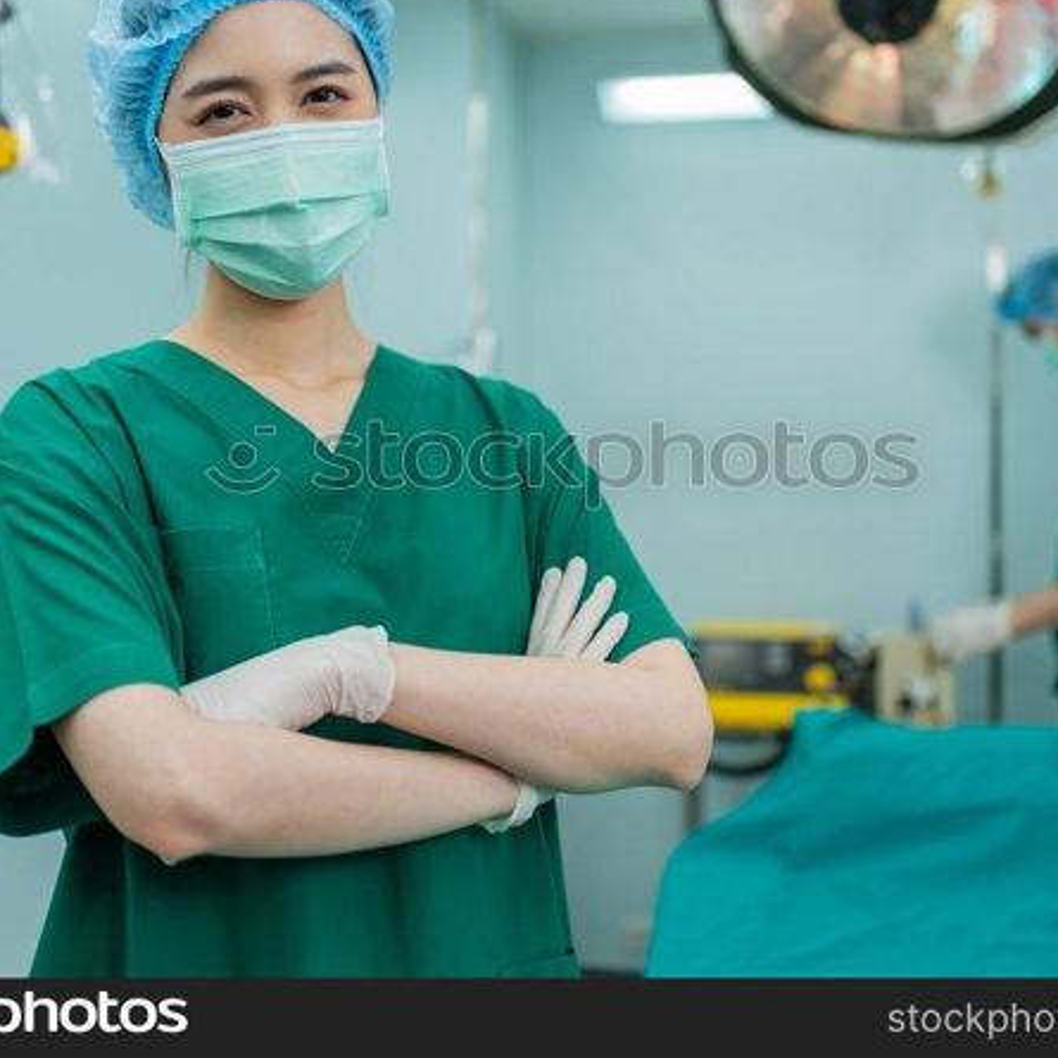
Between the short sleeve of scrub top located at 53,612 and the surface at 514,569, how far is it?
313mm
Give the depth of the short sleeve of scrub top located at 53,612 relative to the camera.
1067mm
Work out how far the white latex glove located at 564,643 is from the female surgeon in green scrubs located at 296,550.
188mm
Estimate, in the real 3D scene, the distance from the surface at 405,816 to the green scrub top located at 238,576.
189mm
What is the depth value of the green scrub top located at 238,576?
1162mm
